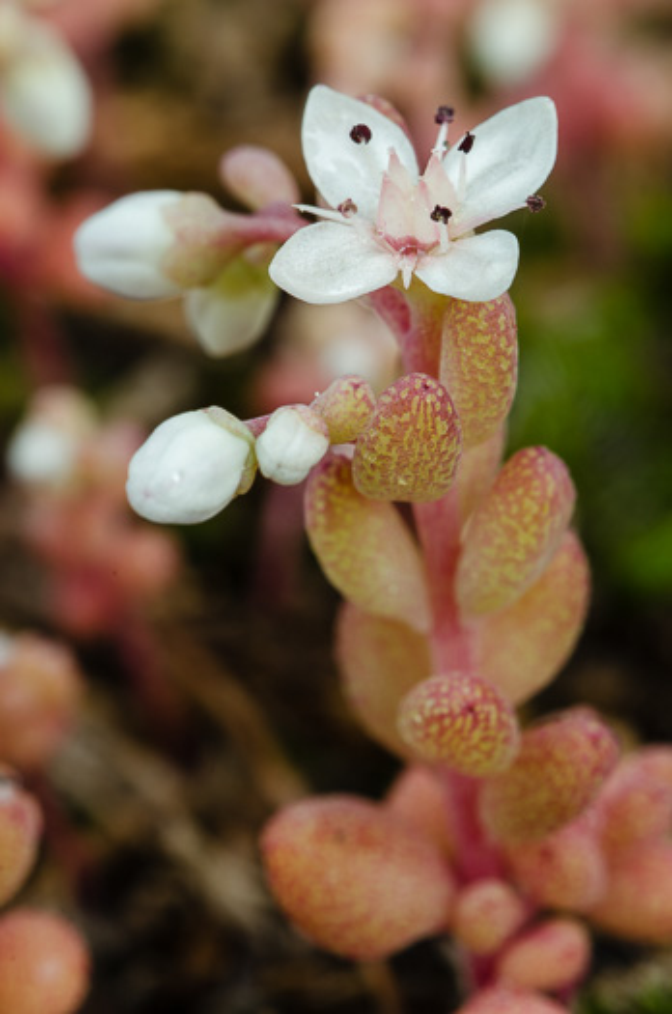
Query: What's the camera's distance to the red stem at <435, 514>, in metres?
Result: 0.059 metres
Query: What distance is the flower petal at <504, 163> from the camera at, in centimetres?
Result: 5.8 centimetres
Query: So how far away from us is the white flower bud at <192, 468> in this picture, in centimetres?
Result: 5.4 centimetres
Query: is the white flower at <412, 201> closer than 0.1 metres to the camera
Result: Yes
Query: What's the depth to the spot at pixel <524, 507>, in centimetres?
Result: 5.8 centimetres
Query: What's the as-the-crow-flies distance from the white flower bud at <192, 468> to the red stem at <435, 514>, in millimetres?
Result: 8 millimetres
